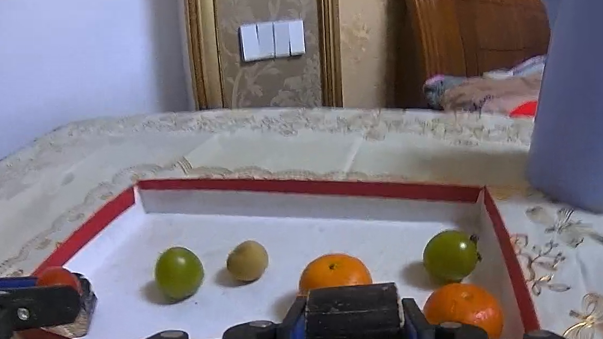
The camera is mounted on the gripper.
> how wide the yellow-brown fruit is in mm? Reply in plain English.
Edge to edge, the yellow-brown fruit spans 32mm.
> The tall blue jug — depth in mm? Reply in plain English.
The tall blue jug appears at a camera distance of 312mm.
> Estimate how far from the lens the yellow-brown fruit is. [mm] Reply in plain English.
Along the camera's viewing axis, the yellow-brown fruit is 262mm out.
